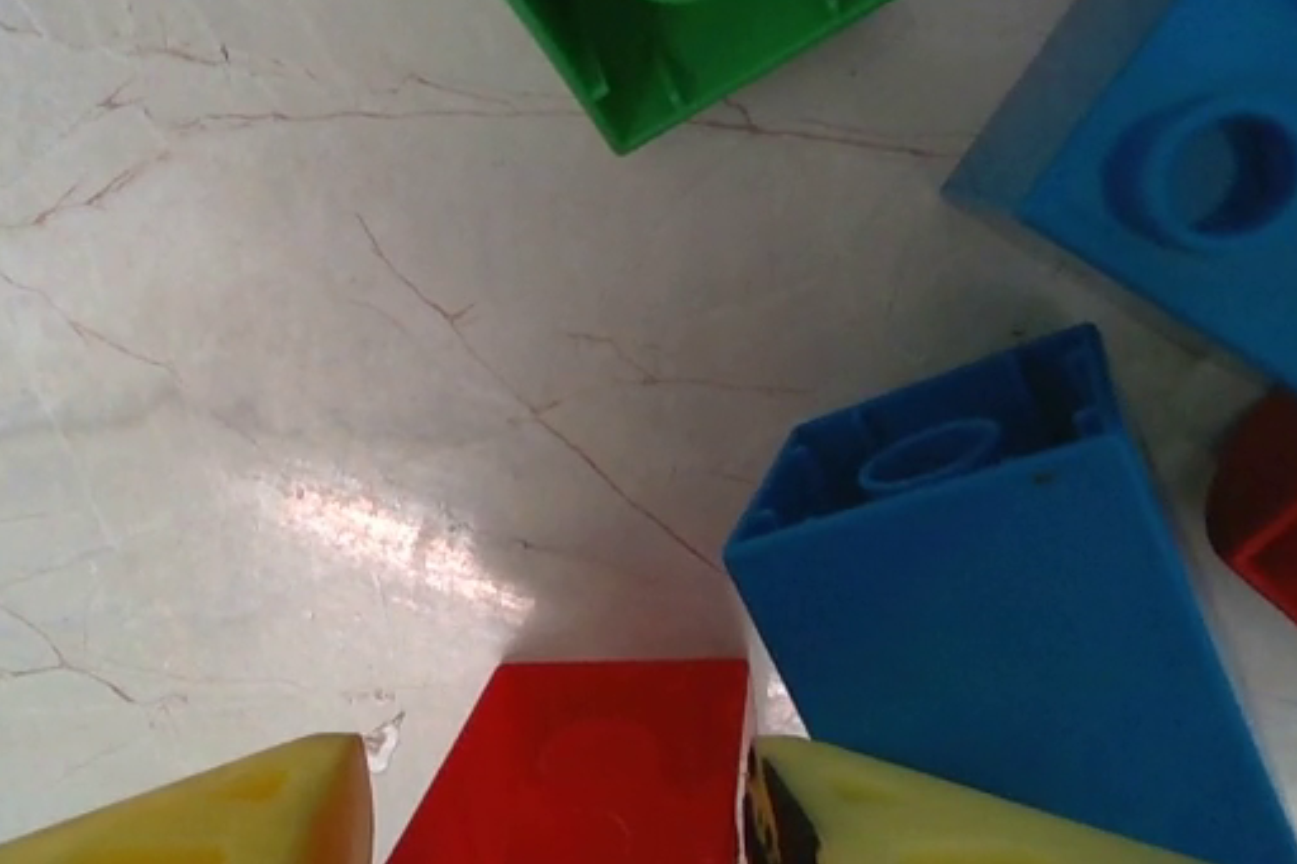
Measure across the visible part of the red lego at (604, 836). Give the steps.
Physical size ≈ 3.1 cm
Opposite edges: (407, 830), (736, 840)
Apparent size = √((736 − 407)² + (840 − 830)²) = 329 px
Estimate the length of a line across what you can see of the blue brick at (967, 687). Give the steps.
Physical size ≈ 3.0 cm
Opposite edges: (831, 741), (1194, 599)
Apparent size = √((1194 − 831)² + (741 − 599)²) = 390 px
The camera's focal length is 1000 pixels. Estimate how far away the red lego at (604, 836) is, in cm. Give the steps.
Depth = focal length × physical size / apparent size = 1000 × 3.1 / 329 = 9.4 cm
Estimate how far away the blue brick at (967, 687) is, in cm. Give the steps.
Depth = focal length × physical size / apparent size = 1000 × 3.0 / 390 = 7.7 cm
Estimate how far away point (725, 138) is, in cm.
10.5
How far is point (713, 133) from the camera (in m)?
0.105
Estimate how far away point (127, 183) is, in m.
0.122
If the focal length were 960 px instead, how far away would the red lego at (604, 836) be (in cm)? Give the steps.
Depth = focal length × physical size / apparent size = 960 × 3.1 / 329 = 9.0 cm
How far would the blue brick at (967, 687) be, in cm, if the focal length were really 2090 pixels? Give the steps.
Depth = focal length × physical size / apparent size = 2090 × 3.0 / 390 = 16.1 cm
